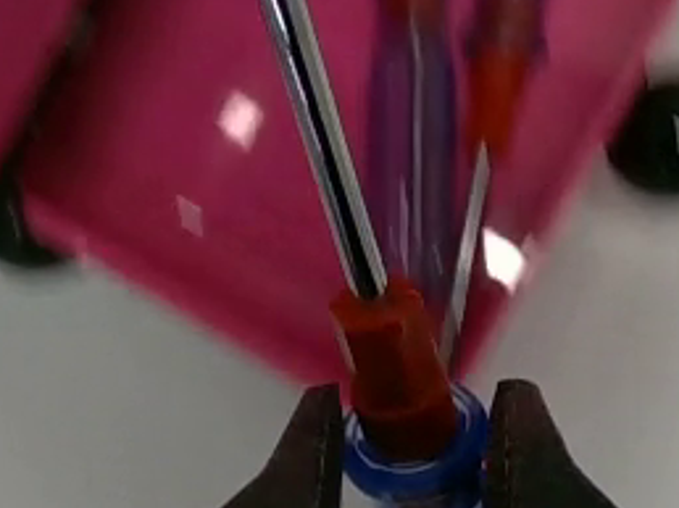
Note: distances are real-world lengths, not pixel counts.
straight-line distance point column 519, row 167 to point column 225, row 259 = 7.3 cm
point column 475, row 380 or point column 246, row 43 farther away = point column 475, row 380
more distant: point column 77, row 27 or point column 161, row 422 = point column 161, row 422
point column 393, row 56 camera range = 23.8 cm
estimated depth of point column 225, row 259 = 24.8 cm
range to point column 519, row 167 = 23.3 cm
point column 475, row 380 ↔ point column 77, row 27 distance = 14.9 cm
